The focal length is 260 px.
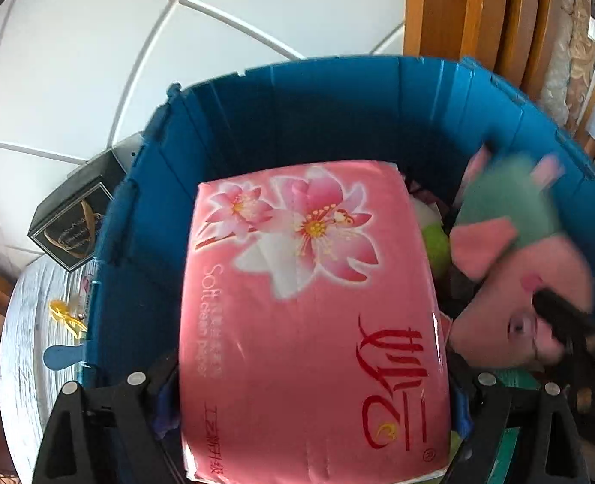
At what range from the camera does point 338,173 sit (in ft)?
0.319

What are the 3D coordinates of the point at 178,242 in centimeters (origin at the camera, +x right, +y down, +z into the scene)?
(-8.9, 0.0, 18.5)

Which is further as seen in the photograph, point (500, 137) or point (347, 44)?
point (347, 44)

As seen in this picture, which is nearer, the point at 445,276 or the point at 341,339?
the point at 341,339

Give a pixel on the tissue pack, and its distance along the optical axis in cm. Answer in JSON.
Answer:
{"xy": [310, 326], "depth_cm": 7.4}

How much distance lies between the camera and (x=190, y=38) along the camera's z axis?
1.134ft

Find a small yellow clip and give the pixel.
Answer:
[68,316]

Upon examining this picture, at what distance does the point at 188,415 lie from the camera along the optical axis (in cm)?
6.5

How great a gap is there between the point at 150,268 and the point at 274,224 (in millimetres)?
99

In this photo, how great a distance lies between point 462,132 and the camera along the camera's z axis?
290 mm

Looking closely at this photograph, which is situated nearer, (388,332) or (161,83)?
(388,332)

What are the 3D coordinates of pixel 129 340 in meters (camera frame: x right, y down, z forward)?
(-0.085, 0.048, 0.106)

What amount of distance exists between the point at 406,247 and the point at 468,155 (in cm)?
31.3

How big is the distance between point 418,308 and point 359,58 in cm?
30.0

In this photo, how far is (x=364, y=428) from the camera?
58 millimetres

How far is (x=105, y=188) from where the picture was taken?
407 mm

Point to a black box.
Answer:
[74, 219]

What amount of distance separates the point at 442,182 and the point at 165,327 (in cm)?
40.7

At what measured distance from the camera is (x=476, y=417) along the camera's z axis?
4.9 centimetres

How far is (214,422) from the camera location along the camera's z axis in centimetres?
6.3
